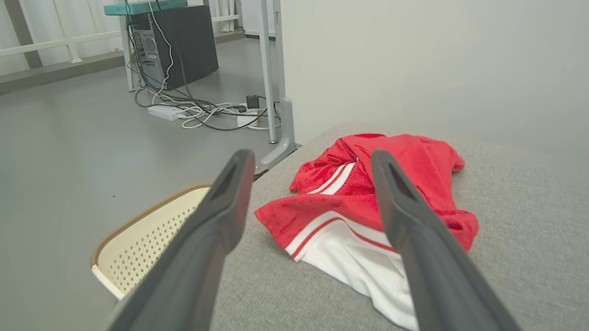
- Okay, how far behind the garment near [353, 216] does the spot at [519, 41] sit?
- About 0.31 metres
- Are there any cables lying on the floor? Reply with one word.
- Yes
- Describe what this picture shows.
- A gripper's two dark fingers reach toward a crumpled red and white garment on a grey surface, with a basket beside it and a dark computer tower and tangled cables on the floor behind.
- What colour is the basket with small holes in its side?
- The basket is cream with a brown rim.
